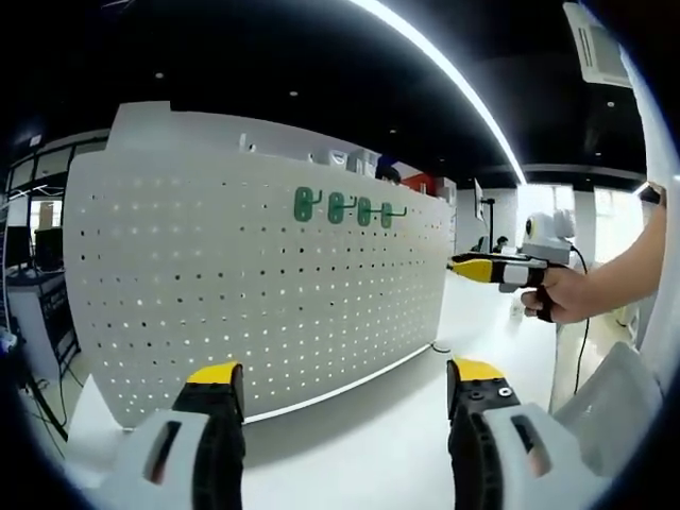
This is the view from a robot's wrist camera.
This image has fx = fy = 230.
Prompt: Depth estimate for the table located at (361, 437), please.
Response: Close to 249 mm.

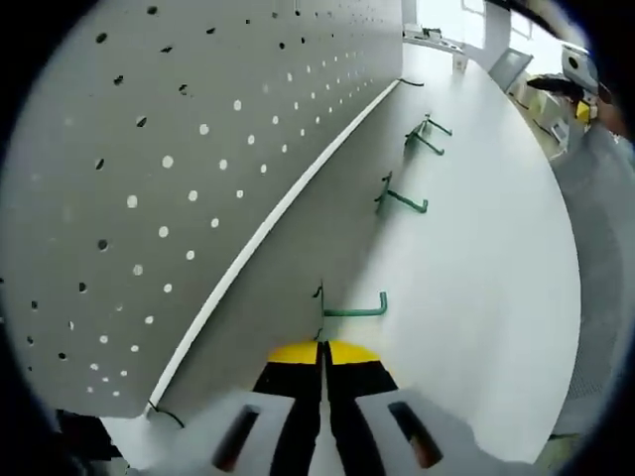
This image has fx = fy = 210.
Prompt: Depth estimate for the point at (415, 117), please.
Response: Close to 251 mm.

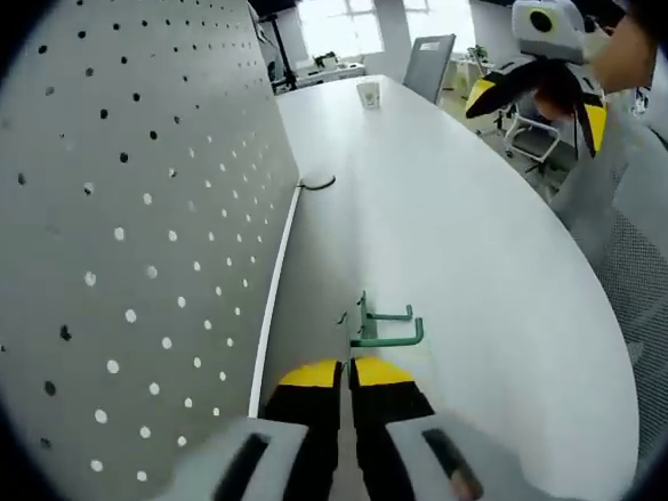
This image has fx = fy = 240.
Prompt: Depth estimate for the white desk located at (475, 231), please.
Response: Close to 232 mm.

